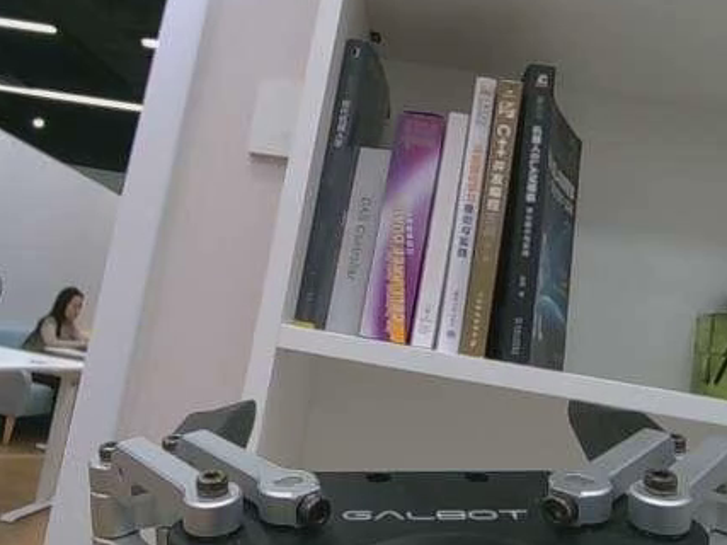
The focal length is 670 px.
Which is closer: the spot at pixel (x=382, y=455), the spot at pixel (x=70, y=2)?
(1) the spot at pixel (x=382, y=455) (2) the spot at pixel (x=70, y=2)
1
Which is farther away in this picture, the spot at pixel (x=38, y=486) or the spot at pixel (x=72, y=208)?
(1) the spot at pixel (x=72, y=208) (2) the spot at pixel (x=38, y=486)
1
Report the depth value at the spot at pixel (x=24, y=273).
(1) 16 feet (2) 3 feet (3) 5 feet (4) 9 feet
1
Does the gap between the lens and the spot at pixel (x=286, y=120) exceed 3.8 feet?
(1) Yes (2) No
2
